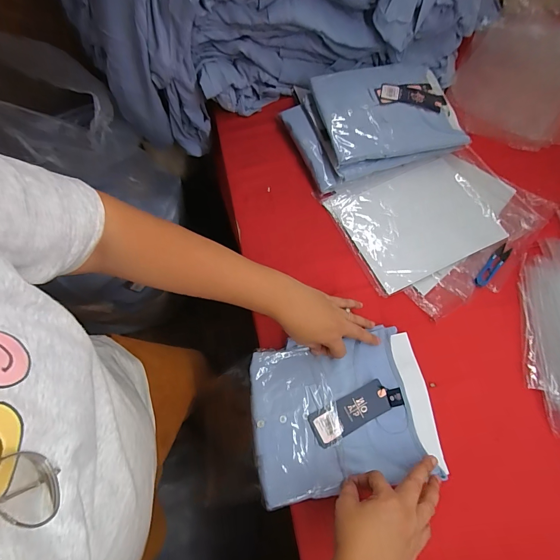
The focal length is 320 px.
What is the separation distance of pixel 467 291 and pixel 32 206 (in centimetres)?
60.9

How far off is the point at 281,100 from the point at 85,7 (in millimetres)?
400

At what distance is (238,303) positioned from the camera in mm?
402

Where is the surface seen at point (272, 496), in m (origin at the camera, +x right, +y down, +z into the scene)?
(-0.010, 0.292, 0.437)

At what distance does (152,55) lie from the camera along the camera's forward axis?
24.00 inches

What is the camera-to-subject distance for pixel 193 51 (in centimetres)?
63.0

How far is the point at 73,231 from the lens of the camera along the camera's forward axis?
279 millimetres

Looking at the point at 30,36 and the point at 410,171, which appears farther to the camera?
the point at 30,36

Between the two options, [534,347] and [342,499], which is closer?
[342,499]

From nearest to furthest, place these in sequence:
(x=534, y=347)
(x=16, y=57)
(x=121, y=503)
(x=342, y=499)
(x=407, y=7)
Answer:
(x=121, y=503) < (x=342, y=499) < (x=534, y=347) < (x=407, y=7) < (x=16, y=57)

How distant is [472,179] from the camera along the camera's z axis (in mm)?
644

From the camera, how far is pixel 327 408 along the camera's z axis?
0.467 m

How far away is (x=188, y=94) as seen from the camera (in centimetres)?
67.5

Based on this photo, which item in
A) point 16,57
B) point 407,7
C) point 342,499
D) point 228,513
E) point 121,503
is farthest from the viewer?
point 228,513

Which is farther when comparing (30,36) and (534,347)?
(30,36)

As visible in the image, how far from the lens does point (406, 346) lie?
20.57 inches

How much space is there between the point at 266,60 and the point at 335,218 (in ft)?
1.219

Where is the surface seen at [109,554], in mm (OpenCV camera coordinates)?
(-151, 243, 287)

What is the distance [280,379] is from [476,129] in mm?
673

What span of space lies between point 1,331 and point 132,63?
0.623 metres

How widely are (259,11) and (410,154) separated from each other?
1.240ft

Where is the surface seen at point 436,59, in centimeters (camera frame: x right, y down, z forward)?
(34.6, -48.7, 71.6)

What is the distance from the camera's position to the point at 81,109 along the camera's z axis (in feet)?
2.806
